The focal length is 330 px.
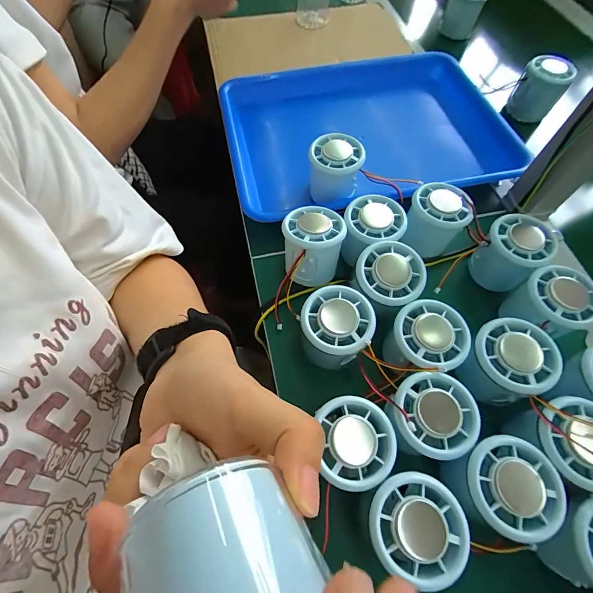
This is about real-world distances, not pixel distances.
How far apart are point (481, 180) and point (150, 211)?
0.36 m

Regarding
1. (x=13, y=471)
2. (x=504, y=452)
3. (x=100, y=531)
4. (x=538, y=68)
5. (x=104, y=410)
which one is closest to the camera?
(x=100, y=531)

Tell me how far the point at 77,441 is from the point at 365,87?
1.722 ft

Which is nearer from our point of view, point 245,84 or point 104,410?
point 104,410

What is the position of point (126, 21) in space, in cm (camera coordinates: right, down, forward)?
(-52.0, -84.4, 101.1)

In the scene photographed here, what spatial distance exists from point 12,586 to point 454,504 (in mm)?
254

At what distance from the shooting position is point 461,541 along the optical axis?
0.19 metres

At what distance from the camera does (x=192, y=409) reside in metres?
0.15

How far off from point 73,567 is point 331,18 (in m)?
0.76

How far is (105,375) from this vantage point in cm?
24.5

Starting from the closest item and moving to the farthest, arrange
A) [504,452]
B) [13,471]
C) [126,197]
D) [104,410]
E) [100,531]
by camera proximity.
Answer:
[100,531]
[13,471]
[504,452]
[104,410]
[126,197]

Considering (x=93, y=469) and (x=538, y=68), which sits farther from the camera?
(x=538, y=68)

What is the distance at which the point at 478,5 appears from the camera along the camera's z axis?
0.51 metres

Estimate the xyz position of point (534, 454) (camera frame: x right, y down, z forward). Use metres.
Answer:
(0.154, 0.102, 0.213)

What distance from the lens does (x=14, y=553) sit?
0.19 m

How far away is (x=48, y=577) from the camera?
20.6 cm

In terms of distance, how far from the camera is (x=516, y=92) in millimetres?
437

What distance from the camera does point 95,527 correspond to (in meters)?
0.11

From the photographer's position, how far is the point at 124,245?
28.4 cm

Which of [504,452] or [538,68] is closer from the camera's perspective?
[504,452]

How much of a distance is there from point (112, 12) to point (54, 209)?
1156mm

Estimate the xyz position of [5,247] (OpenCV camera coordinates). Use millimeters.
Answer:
(-159, -27, 181)

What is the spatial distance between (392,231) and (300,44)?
0.47 meters
